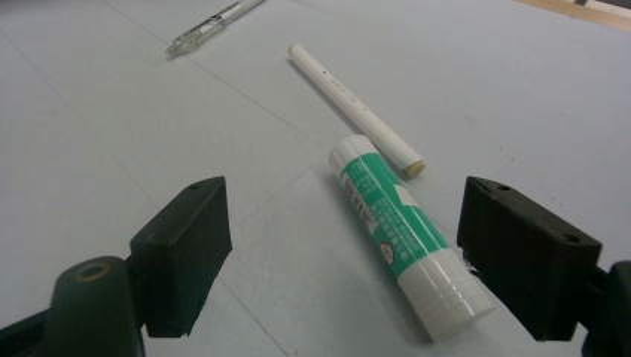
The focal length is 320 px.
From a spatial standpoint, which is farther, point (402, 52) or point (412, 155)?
point (402, 52)

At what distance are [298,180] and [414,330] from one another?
93mm

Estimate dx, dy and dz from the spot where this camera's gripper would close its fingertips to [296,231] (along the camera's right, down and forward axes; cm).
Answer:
(-1.8, 2.0, 4.9)

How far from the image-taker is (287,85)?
238 millimetres

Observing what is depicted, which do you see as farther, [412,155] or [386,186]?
[412,155]

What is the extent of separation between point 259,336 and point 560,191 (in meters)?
0.176

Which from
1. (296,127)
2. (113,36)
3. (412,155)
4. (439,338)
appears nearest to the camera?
(439,338)

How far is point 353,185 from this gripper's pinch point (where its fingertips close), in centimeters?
4.4

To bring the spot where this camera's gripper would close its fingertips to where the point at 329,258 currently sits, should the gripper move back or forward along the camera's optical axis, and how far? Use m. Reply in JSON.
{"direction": "forward", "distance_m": 0.040}

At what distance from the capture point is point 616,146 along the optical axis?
201 millimetres

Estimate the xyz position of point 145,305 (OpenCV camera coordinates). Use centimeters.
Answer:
(-3.6, 2.7, 6.7)

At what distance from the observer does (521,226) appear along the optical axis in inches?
2.89

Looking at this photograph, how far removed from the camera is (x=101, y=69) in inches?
9.96

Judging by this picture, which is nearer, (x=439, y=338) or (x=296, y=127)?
(x=439, y=338)

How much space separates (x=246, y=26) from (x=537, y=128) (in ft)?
0.824

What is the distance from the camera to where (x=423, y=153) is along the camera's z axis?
19.6cm

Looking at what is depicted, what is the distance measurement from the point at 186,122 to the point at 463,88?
198 mm

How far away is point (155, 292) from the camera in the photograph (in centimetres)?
6.7

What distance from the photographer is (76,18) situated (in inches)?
12.16

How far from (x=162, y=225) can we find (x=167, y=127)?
0.159m

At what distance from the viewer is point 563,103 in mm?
228

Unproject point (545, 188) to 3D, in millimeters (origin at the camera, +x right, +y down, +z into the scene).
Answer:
(129, 6, 180)

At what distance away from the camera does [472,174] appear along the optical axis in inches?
7.30

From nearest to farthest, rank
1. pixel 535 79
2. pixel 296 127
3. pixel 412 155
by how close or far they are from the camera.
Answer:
1. pixel 412 155
2. pixel 296 127
3. pixel 535 79

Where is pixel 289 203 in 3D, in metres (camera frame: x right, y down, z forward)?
(-0.014, 0.013, 0.172)

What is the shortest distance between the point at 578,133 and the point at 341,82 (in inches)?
6.30

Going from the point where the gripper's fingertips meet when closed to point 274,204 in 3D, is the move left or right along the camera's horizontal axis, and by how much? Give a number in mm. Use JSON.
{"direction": "left", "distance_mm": 30}
